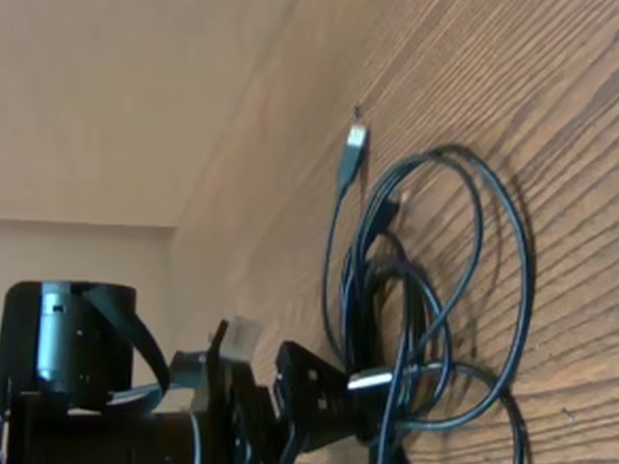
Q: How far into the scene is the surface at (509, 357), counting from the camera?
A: 318 millimetres
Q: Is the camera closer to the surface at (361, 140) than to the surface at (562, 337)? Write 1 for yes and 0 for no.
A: 0
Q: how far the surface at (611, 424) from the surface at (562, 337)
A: 42 millimetres
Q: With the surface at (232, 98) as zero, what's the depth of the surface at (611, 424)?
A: -489 millimetres
